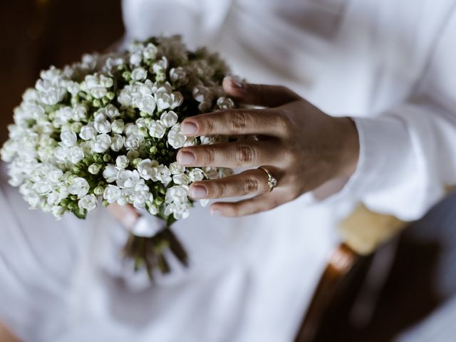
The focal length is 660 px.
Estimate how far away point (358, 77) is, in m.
0.82
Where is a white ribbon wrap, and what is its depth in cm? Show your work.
Location: (147, 225)
Endpoints: (132, 229), (165, 222)
Size in the image = sqrt((165 - 132)^2 + (229 - 222)^2) = 34 px
Actual size ≈ 3.7 cm
Distance = focal length * actual size / size in the image = 660 * 3.7 / 34 = 71.8 cm
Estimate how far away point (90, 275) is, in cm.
77.7
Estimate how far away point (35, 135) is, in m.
0.61
